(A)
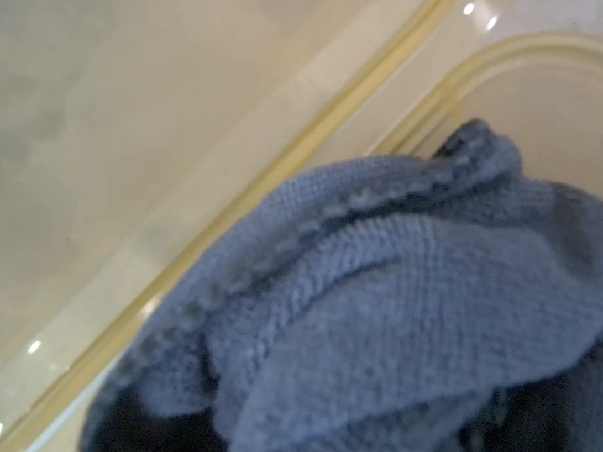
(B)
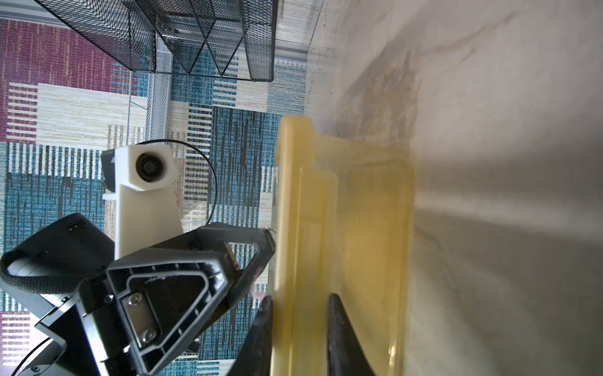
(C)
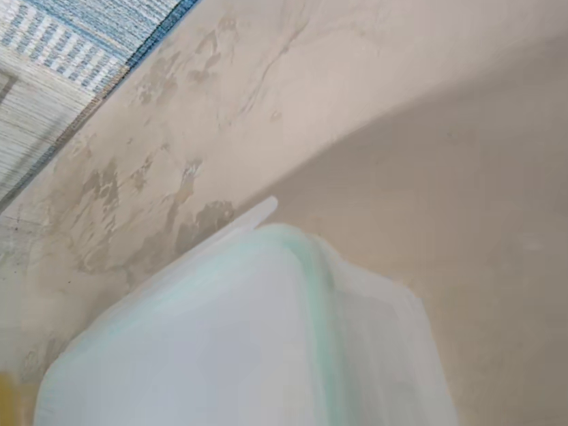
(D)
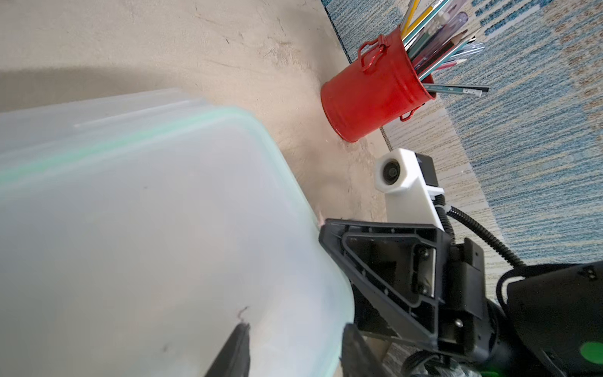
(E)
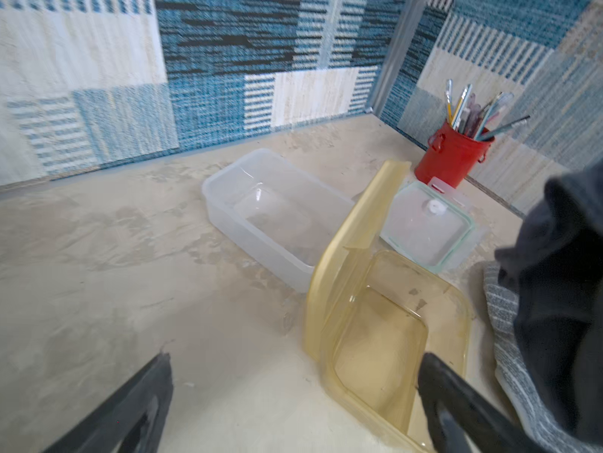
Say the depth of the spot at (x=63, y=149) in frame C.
Close to 547 mm.
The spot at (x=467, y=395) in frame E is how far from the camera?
It's roughly 73 mm from the lens.
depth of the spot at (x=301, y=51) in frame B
Around 575 mm.
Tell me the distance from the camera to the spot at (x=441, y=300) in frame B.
The spot at (x=441, y=300) in frame B sits about 92 mm away.
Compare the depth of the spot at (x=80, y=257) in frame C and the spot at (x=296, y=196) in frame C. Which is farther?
It's the spot at (x=80, y=257) in frame C.
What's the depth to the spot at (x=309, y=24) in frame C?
Around 267 mm.
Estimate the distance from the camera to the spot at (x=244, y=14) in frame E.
401 mm, roughly.
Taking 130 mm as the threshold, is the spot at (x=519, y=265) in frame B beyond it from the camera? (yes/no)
No
